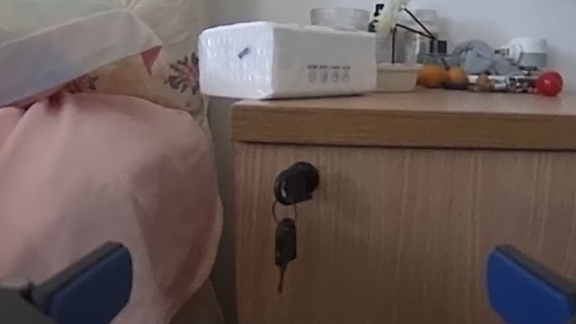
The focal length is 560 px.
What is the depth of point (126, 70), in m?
0.659
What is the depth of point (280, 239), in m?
0.360
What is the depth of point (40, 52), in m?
0.410
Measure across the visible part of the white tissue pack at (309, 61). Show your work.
Physical size ≈ 15.9 cm
Edge pixels: (199, 61), (376, 61)
Size in the image = 376 - 199 = 177 px
